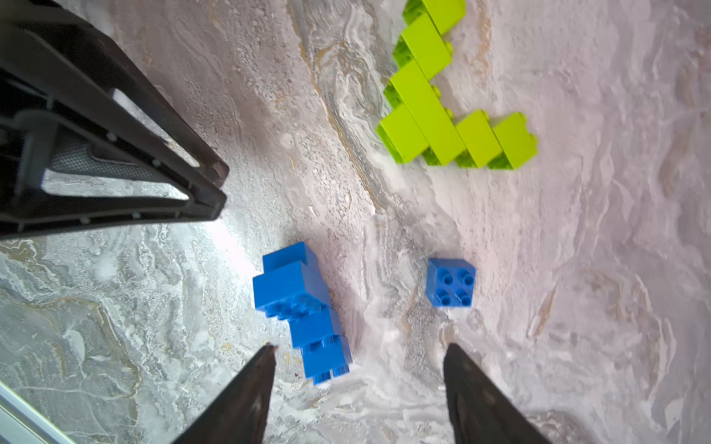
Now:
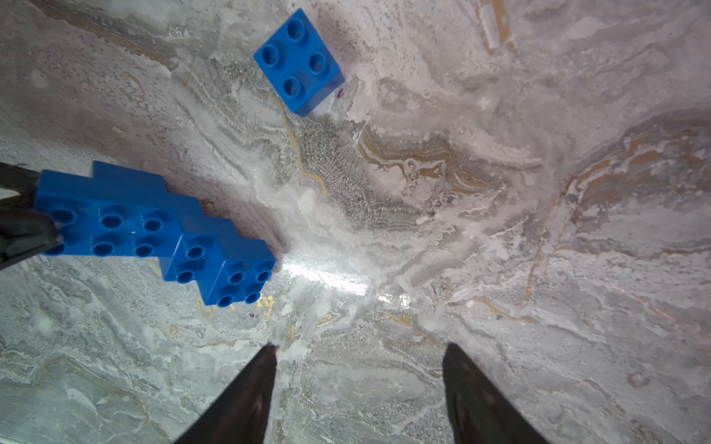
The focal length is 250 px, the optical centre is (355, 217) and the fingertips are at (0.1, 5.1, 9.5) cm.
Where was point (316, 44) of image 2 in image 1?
[470, 290]
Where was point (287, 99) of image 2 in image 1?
[436, 298]
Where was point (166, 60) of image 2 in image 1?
[378, 206]
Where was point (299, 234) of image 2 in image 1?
[370, 349]
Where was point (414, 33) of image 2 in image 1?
[504, 301]
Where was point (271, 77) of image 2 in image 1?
[437, 283]
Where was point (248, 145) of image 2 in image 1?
[384, 283]
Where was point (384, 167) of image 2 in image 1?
[444, 349]
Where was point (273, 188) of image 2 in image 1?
[378, 315]
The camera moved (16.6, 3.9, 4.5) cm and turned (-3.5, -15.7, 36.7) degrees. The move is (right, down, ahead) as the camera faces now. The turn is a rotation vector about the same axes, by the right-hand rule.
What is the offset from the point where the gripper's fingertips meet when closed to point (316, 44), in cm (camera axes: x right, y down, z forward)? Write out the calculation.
In image 1: (470, 290)
Lens distortion: small
With the camera's turn undone = (470, 290) rotated by (3.5, 15.7, -36.7) degrees = (584, 165)
Parallax in x = 584 - 316 = 268 px
Pixels from centre = 584 - 355 = 229 px
Depth = (focal length * move right - pixels from centre * move ahead) / parallax = (250 * 16.6 - 229 * 4.5) / 268 = (4150 - 1030.5) / 268 = 3119.5 / 268 = 11.6 cm
Right of the camera ~ -1.8 cm
Down from the camera ~ -7.5 cm
From the fingertips = (right, down, depth) - fingertips = (-1.8, -7.5, 11.6) - (0.1, 5.1, 9.5) = (-1.9, -12.6, 2.1) cm
If I closed now, would that point be between the fingertips? no
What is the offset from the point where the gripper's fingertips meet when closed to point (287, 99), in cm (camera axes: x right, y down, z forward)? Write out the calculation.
In image 1: (436, 298)
Lens distortion: small
With the camera's turn undone = (436, 298) rotated by (3.5, 15.7, -36.7) degrees = (550, 197)
Parallax in x = 550 - 287 = 263 px
Pixels from centre = 550 - 355 = 195 px
Depth = (focal length * move right - pixels from centre * move ahead) / parallax = (250 * 16.6 - 195 * 4.5) / 263 = (4150 - 877.5) / 263 = 3272.5 / 263 = 12.4 cm
Right of the camera ~ -3.4 cm
Down from the camera ~ -5.5 cm
From the fingertips = (right, down, depth) - fingertips = (-3.4, -5.5, 12.4) - (0.1, 5.1, 9.5) = (-3.5, -10.6, 2.9) cm
If I closed now, would that point be between the fingertips? no
